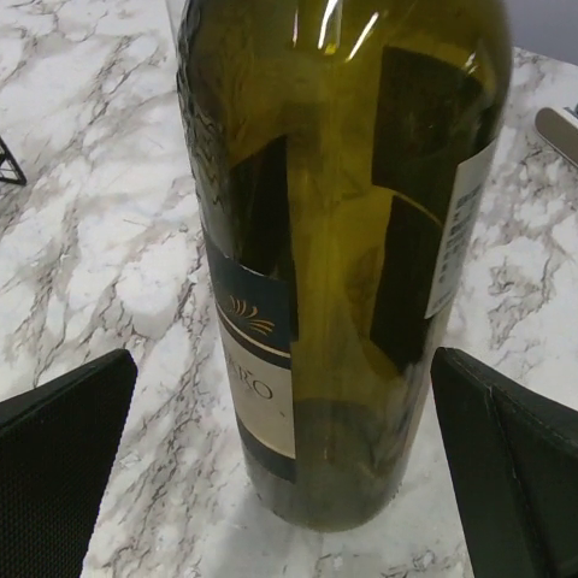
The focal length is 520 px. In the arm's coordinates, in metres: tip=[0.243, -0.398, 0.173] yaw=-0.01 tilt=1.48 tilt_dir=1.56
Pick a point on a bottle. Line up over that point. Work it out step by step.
Bottle: pixel (342, 93)
Where the gripper would land: (281, 361)
Gap right in the image ≈ 0.011 m
Gap up in the image ≈ 0.013 m
Image right, in the arm's axes = (cos(yaw), sin(yaw)) = (cos(-0.01), sin(-0.01)) = (1.000, -0.010)
Image up, in the arm's axes = (-sin(yaw), cos(yaw)) = (0.010, 1.000)
Move = gap right * image right + gap up * image up = 0.011 * (1.000, -0.010) + 0.013 * (0.010, 1.000) = (0.011, 0.013) m
Goal = tip + move = (0.243, -0.398) + (0.011, 0.013) = (0.254, -0.385) m
Length of the move = sqrt(0.011^2 + 0.013^2) = 0.017 m
Lined up to begin with (within 0.02 m)? 0.017 < 0.02, so yes
